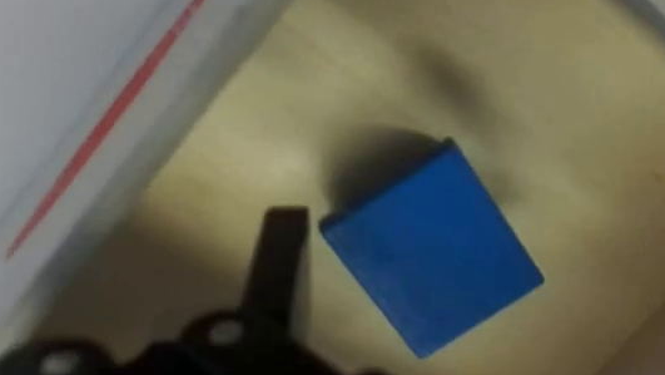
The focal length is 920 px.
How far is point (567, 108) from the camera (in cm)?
18.7
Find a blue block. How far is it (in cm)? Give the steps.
Location: (436, 251)
Endpoints: (368, 295), (499, 209)
Size in pixels = sqrt((499 - 368)**2 + (295 - 209)**2) = 157 px
Actual size ~ 3.0 cm
Distance from the camera = focal length * actual size / size in pixels = 920 * 3.0 / 157 = 17.6 cm
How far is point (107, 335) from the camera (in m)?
0.189
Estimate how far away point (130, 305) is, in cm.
18.8
